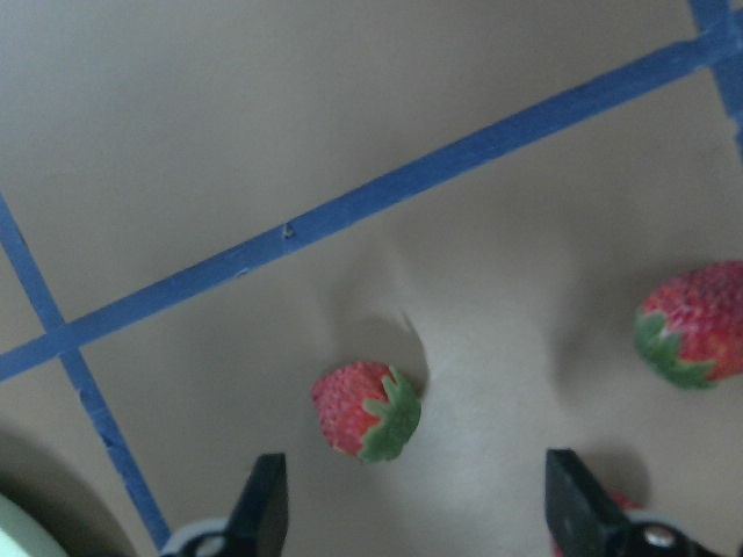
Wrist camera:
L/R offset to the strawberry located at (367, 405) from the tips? Left: 14 mm
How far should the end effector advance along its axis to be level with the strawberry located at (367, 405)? About 16 mm
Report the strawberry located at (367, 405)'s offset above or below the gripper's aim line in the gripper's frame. Up: 16 mm
